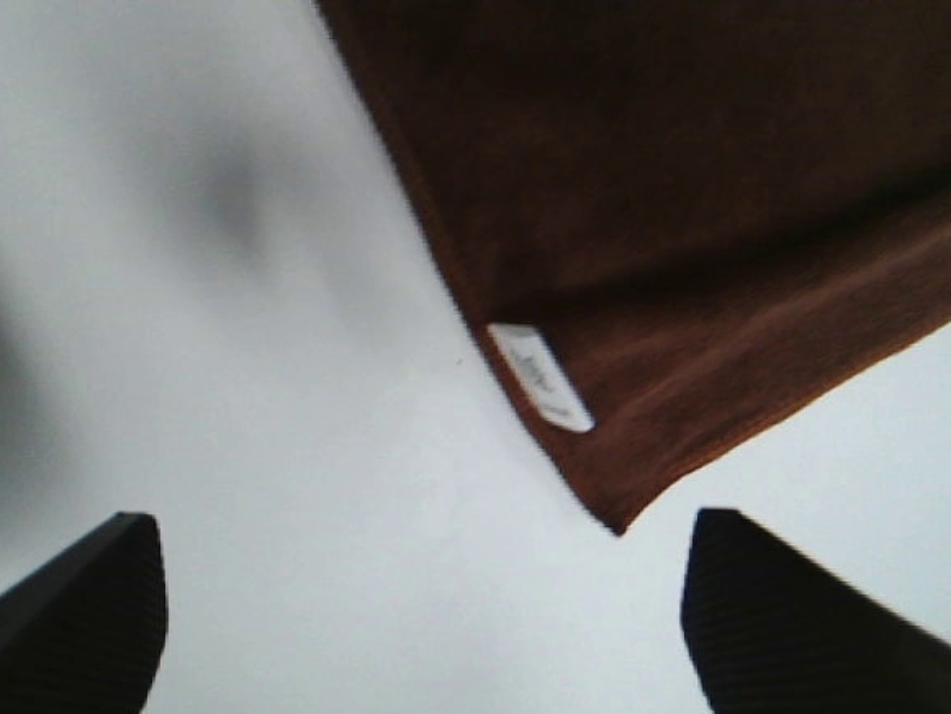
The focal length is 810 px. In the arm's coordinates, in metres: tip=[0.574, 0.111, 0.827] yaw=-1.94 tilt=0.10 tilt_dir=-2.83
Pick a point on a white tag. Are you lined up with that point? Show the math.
White tag: pixel (522, 347)
Going straight down, the gripper lands at: (396, 320)
Gap right in the picture ≈ 0.033 m
Gap up in the picture ≈ -0.005 m
Picture right, in the arm's axes = (cos(yaw), sin(yaw)) = (cos(-1.94), sin(-1.94)) = (-0.361, -0.933)
Picture up, in the arm's axes = (-sin(yaw), cos(yaw)) = (0.933, -0.361)
Move = gap right × picture right + gap up × picture up = 0.033 × (-0.361, -0.933) + (-0.005) × (0.933, -0.361) = (-0.017, -0.029) m
Goal = tip + move = (0.574, 0.111) + (-0.017, -0.029) = (0.557, 0.082) m
Distance to move = √((-0.017)² + (-0.029)²) = 0.034 m
Lined up (within 0.02 m)? 0.034 ≥ 0.02, so no
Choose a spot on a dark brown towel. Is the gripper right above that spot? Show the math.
Dark brown towel: pixel (694, 189)
Going straight down, the gripper lands at: (396, 320)
Gap right in the picture ≈ 0.072 m
Gap up in the picture ≈ 0.035 m
Picture right, in the arm's axes = (cos(yaw), sin(yaw)) = (cos(-1.94), sin(-1.94)) = (-0.361, -0.933)
Picture up, in the arm's axes = (-sin(yaw), cos(yaw)) = (0.933, -0.361)
Move = gap right × picture right + gap up × picture up = 0.072 × (-0.361, -0.933) + 0.035 × (0.933, -0.361) = (0.007, -0.080) m
Goal = tip + move = (0.574, 0.111) + (0.007, -0.080) = (0.581, 0.031) m
Distance to move = √(0.007² + (-0.080)²) = 0.080 m
Lined up (within 0.02 m)? 0.080 ≥ 0.02, so no
